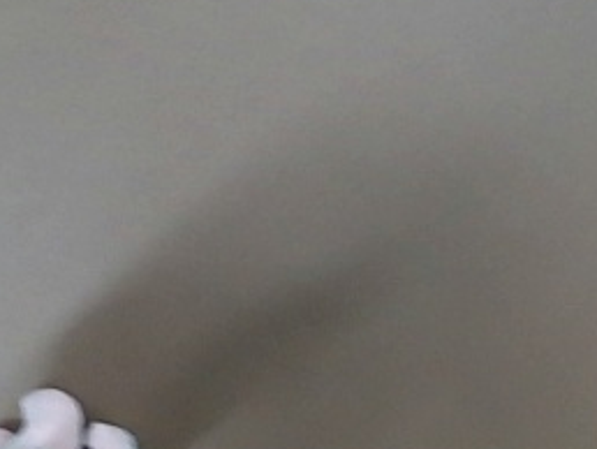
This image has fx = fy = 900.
camera-to-point (514, 260) distance:
24.4 inches
point (216, 248) camera depth:
25.0 inches
point (68, 153) depth value:
24.6 inches
measured depth of point (413, 179):
24.0 inches
point (498, 21) z distance from camera:
22.8 inches
spatial distance point (498, 21) to point (216, 248):
9.7 inches
depth at point (167, 38):
23.5 inches
point (496, 84) camera depth:
23.2 inches
